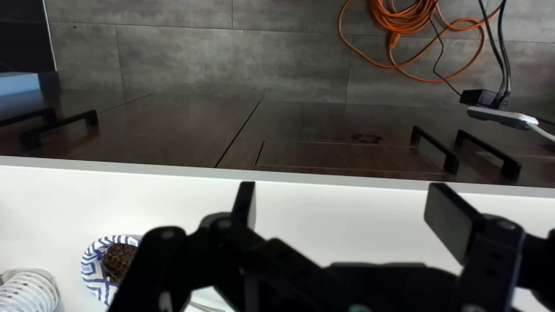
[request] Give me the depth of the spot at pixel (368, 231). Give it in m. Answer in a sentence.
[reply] The spot at pixel (368, 231) sits about 0.49 metres away.
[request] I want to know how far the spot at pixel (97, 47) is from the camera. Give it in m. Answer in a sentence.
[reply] Its depth is about 1.38 metres.
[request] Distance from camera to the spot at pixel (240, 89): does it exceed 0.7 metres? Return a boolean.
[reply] true
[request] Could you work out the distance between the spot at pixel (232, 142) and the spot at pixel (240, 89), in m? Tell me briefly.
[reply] 0.71 metres
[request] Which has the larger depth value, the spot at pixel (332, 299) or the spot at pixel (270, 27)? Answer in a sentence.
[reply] It would be the spot at pixel (270, 27).
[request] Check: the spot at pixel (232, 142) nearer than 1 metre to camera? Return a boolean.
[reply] true
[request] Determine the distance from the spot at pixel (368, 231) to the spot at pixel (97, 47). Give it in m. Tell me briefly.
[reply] 1.41 metres or so.
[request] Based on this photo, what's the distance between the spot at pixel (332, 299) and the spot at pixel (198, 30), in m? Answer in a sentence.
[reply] I get 1.42 metres.
